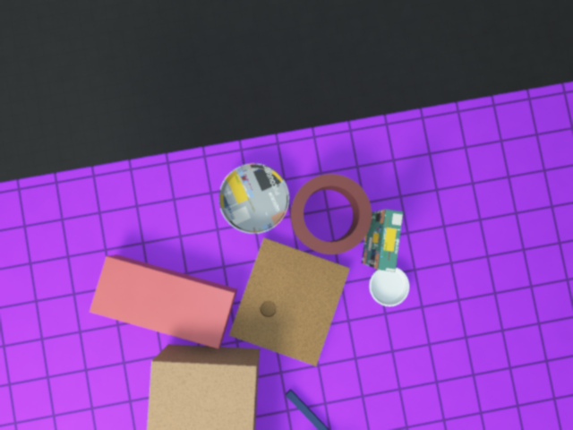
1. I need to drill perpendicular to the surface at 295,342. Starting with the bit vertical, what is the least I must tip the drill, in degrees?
0
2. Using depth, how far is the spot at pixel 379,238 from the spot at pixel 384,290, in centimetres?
11.5
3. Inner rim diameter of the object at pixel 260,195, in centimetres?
9.6
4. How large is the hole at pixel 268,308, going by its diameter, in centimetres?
2.3
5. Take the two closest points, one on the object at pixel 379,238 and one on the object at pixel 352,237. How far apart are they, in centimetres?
0.4
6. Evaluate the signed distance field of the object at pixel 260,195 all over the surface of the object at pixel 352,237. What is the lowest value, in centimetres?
0.5
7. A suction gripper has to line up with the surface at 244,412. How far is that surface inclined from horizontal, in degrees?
0
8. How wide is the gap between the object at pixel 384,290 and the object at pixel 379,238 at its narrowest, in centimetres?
0.5
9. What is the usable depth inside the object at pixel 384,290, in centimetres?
1.1
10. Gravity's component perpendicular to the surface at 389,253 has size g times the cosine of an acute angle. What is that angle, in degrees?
0
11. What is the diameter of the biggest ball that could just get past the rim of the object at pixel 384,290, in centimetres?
5.3
